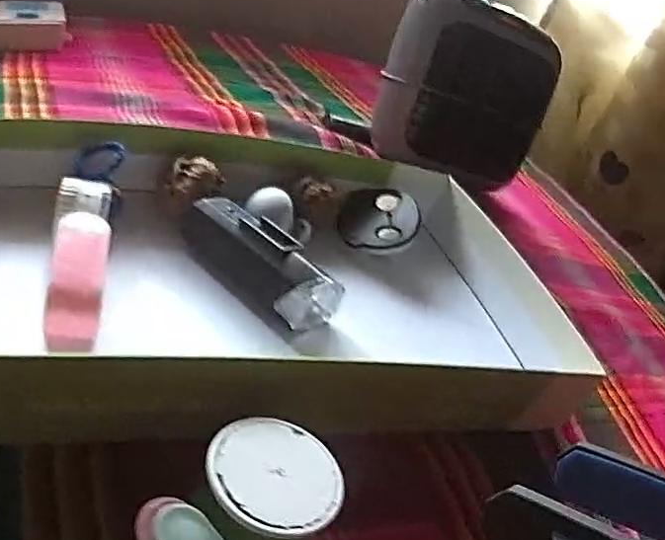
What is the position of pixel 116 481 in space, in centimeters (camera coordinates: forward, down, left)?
(15.1, 5.7, 5.9)

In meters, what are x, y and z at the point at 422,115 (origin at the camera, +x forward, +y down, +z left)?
(0.386, -0.102, -0.060)

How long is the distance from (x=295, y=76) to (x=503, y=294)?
318 millimetres

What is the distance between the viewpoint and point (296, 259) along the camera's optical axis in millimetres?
229

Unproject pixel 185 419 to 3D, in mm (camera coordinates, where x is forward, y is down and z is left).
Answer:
(160, 41, 40)

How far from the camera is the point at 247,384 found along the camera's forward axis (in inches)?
6.34

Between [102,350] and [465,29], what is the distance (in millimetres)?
299

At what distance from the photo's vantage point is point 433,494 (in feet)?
0.64

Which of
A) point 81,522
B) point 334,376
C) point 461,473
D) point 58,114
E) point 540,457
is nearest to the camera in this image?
point 81,522

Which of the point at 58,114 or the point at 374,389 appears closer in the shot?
the point at 374,389

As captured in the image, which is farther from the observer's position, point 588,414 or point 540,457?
point 588,414

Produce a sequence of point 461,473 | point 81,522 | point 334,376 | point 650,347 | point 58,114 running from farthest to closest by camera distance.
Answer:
1. point 650,347
2. point 58,114
3. point 461,473
4. point 334,376
5. point 81,522

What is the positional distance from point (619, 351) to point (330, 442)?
233 mm

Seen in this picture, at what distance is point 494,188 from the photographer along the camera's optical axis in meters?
0.43

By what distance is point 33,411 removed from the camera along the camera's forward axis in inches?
5.40

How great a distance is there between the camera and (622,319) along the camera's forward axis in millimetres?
382

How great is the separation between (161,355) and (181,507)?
37 mm

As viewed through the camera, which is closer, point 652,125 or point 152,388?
point 152,388

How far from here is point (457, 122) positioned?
15.51 inches

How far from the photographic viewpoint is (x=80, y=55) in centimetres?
41.7

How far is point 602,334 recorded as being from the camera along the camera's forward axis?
1.149ft

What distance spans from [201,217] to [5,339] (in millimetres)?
94

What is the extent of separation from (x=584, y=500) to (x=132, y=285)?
0.17m
